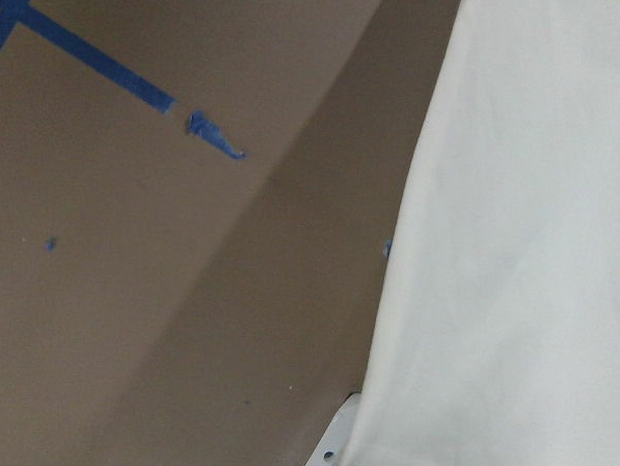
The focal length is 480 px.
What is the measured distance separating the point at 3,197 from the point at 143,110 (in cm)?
8.9

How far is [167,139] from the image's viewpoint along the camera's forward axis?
273 mm

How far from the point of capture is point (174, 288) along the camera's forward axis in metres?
0.28

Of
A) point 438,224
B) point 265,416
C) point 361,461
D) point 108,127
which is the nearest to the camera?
point 361,461

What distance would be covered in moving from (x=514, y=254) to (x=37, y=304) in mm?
266

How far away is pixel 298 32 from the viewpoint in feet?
0.92

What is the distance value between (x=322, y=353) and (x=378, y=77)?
0.556 ft

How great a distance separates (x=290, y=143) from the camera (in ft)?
0.93

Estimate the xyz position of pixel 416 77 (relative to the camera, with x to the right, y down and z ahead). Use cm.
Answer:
(6.4, -9.3, 29.2)

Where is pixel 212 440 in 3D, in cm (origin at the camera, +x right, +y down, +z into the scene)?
(-5.9, 12.6, 29.0)

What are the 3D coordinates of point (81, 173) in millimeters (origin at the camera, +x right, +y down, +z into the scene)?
(-127, -33, 267)

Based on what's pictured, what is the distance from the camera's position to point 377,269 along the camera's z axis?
11.70 inches

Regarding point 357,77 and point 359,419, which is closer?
point 359,419

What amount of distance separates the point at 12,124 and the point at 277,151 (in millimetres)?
144

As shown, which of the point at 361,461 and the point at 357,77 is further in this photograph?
the point at 357,77

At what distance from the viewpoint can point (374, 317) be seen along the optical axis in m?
0.30

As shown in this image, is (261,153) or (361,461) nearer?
(361,461)

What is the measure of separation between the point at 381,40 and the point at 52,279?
234mm

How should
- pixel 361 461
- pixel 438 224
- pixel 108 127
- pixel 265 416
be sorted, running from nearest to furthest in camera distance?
pixel 361 461
pixel 438 224
pixel 108 127
pixel 265 416

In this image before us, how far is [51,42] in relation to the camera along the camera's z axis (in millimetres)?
260

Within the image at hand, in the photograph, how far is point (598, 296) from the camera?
0.927 ft

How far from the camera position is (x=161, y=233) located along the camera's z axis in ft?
0.91

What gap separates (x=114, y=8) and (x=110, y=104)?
5.2 centimetres
